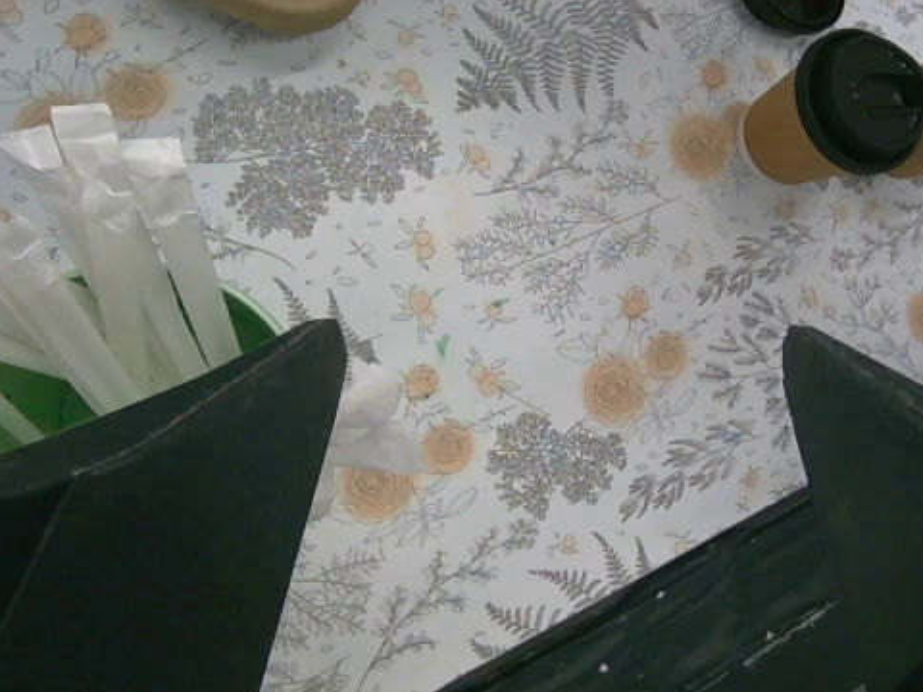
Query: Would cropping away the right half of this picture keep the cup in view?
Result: no
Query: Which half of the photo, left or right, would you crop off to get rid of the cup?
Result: right
